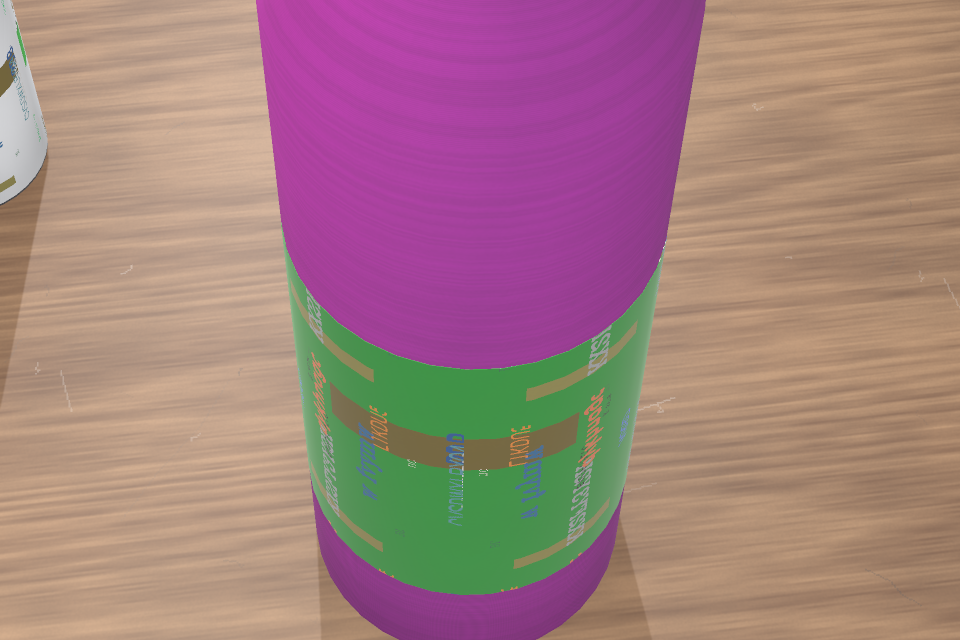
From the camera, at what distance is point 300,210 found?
16.28 inches

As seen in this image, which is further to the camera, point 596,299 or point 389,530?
point 389,530

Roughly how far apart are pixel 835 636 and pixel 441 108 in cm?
26.4

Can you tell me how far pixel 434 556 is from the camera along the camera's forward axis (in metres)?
0.508

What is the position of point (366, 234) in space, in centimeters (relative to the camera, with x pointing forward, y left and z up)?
(39.7, 2.3, 1.7)

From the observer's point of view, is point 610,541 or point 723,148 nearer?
point 610,541

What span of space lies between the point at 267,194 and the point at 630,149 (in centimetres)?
28.0

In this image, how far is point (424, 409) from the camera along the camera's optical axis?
1.463 feet

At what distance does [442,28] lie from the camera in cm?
35.2

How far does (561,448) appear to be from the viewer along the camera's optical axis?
469 millimetres

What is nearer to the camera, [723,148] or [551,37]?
[551,37]

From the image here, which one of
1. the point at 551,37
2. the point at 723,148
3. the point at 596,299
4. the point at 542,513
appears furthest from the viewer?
the point at 723,148

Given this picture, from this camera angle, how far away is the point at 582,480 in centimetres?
49.2

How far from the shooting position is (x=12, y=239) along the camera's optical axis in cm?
63.3

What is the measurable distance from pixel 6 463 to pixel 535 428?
20.4 centimetres

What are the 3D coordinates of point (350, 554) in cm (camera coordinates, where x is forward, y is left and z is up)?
(53.6, 3.5, -6.3)

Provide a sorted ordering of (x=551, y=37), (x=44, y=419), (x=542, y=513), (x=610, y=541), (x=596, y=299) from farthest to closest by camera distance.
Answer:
(x=44, y=419) > (x=610, y=541) > (x=542, y=513) > (x=596, y=299) > (x=551, y=37)

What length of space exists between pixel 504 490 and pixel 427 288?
8.9 cm

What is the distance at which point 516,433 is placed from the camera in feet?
1.492

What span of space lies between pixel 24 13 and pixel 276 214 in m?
0.123

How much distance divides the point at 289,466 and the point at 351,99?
9.55 inches

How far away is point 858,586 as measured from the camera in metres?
0.573

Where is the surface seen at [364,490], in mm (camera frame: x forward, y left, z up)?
(495, 29, -42)
